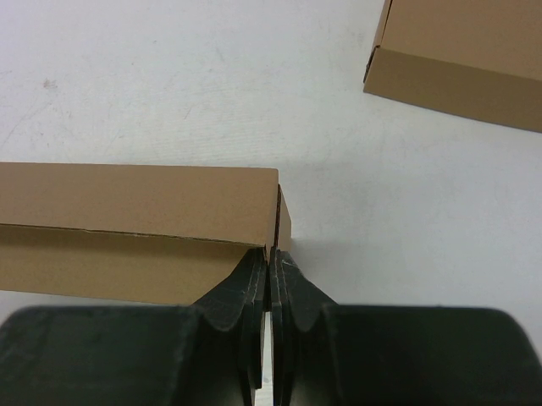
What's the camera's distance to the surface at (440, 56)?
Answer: Around 30.3 cm.
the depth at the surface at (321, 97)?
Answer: Its depth is about 37.3 cm.
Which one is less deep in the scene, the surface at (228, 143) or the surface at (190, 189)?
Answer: That would be the surface at (190, 189).
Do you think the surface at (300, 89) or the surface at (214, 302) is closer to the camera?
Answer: It's the surface at (214, 302).
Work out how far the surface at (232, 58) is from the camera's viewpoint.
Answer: Depth: 39.5 cm.
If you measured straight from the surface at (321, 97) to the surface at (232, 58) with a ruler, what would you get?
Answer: About 11.8 cm, straight-line.
